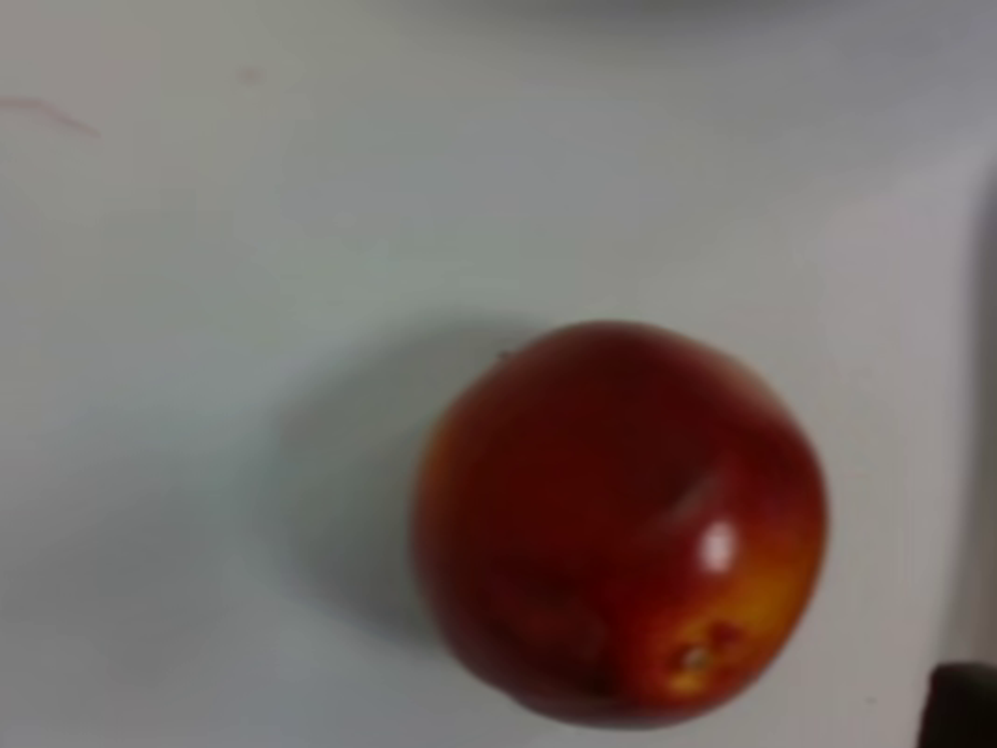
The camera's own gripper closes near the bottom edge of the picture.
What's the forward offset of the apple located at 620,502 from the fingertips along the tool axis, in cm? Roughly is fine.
4 cm

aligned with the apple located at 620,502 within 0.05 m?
yes

